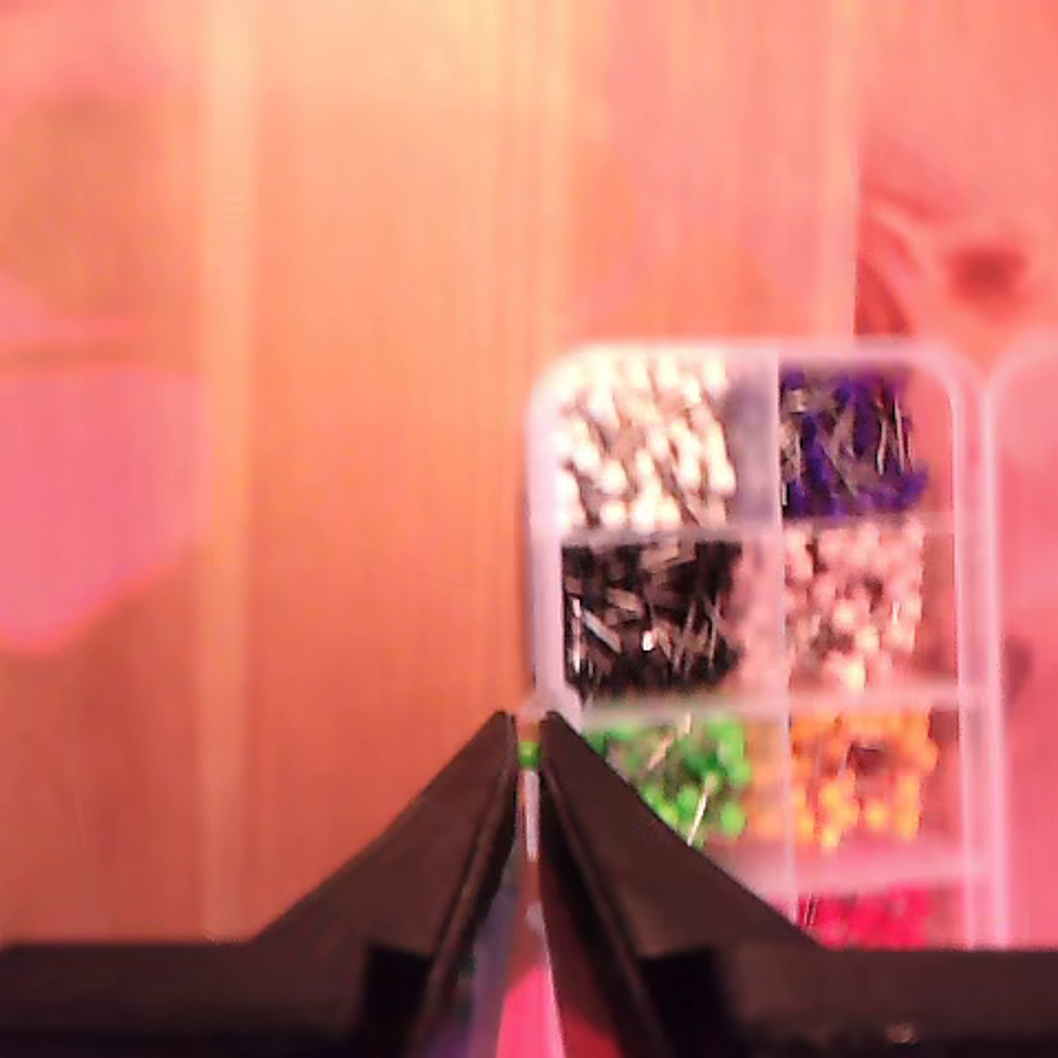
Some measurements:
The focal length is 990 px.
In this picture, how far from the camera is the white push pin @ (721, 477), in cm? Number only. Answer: 14.3
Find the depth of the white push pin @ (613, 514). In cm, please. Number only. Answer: 14.0
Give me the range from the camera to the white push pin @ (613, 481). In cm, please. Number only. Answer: 14.0
